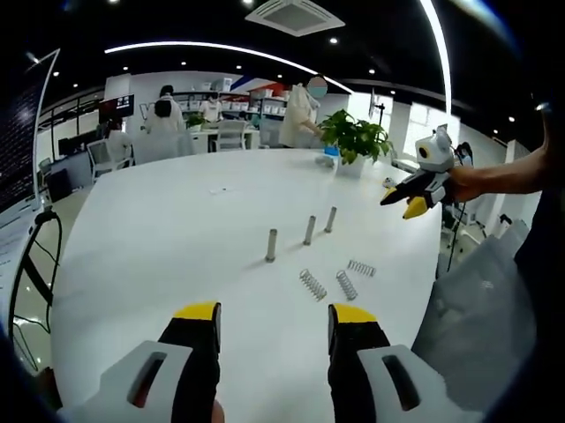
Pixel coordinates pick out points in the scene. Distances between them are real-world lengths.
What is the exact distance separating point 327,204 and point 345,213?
0.065 m

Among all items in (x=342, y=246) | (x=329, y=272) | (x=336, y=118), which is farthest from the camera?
(x=336, y=118)

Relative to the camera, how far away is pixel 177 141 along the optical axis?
1.027 meters

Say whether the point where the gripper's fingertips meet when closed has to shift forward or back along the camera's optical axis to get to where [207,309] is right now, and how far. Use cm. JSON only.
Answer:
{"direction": "back", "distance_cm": 2.8}

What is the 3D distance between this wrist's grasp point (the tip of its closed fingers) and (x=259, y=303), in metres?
0.129

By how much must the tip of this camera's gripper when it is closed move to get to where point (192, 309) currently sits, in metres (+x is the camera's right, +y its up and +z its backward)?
(-0.050, 0.009, 0.030)

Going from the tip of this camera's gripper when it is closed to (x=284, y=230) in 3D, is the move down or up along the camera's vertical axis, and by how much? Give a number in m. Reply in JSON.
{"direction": "up", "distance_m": 0.035}

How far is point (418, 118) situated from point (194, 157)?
5770 millimetres

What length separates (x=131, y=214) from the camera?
369mm

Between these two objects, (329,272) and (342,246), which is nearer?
(329,272)

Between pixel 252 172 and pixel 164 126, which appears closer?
pixel 252 172

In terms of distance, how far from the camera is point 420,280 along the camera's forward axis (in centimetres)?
27.8

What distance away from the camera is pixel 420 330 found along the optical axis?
0.605 feet

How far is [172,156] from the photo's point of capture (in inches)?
39.97

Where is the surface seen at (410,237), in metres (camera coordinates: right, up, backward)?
(0.368, -0.050, -0.420)

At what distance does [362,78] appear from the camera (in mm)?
3822

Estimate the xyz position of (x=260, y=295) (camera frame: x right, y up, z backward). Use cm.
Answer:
(-2.3, -10.5, -24.1)

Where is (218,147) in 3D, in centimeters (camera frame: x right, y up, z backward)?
(-98.5, 119.3, -283.1)

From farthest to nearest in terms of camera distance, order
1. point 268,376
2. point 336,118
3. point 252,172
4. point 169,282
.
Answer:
1. point 336,118
2. point 252,172
3. point 169,282
4. point 268,376

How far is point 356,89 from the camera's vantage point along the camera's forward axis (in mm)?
4667

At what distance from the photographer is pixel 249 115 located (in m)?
4.612

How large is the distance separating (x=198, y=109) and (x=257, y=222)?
17.947ft

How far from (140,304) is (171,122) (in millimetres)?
2451

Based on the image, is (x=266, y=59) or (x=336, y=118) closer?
(x=336, y=118)

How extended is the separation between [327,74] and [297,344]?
6.305 metres

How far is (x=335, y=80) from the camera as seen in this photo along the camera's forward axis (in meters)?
4.444

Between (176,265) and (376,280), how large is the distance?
1.111 ft
